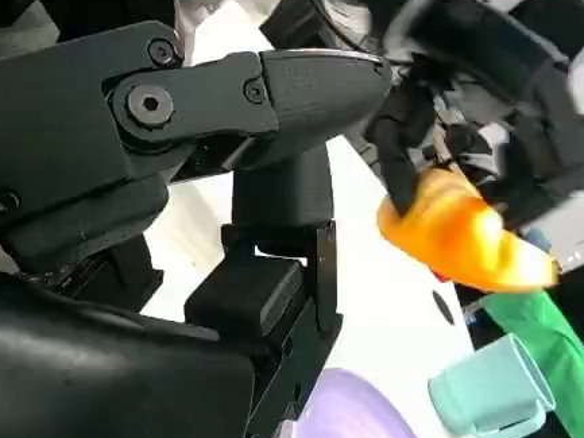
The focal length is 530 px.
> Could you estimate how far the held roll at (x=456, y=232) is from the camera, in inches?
Roughly 12.2 inches
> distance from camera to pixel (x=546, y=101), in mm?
Roughly 300 millimeters
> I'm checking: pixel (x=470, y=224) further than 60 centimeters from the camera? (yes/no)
No
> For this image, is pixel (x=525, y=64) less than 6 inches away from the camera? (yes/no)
No
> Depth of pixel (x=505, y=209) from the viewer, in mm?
Roughly 325 millimeters
